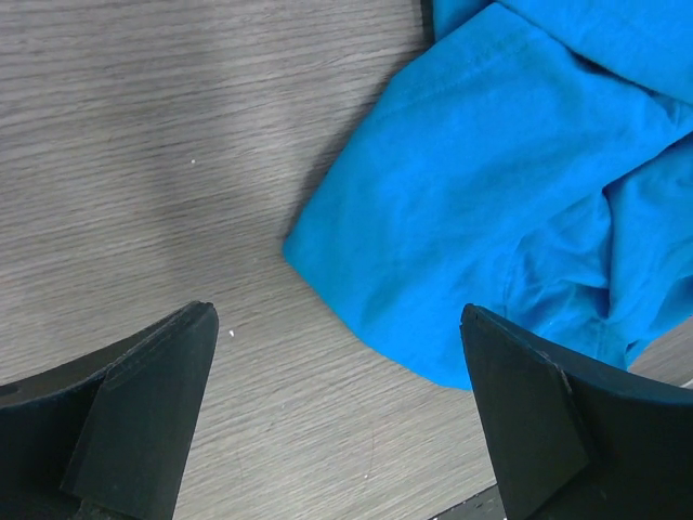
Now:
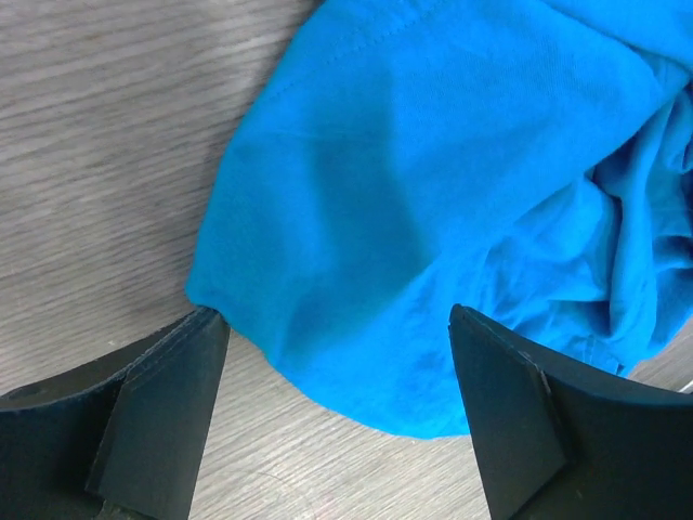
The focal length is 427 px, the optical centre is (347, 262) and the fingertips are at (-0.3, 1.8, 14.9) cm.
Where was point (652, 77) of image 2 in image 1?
[665, 117]
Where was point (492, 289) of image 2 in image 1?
[521, 268]
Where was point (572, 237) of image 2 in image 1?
[588, 236]
